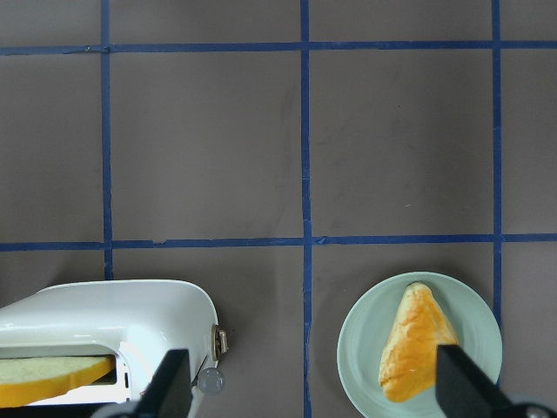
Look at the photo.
If someone wants the gripper to touch the toaster, which way, right or left, should they move it in the camera's view?

left

When the toaster is spotted after the knob during a straight side-to-side glance across the photo, toward which side, left or right, is the glance moving?

left

If a tag for the gripper must sit beside it facing away from the knob, should it go on the gripper's right or left side?

right

